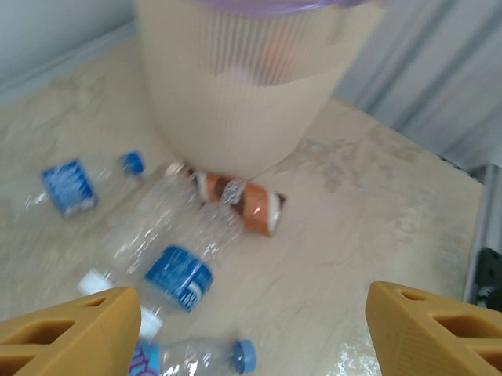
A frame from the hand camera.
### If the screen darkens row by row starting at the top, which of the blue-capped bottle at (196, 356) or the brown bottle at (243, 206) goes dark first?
the brown bottle

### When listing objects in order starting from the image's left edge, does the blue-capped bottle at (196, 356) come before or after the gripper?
before

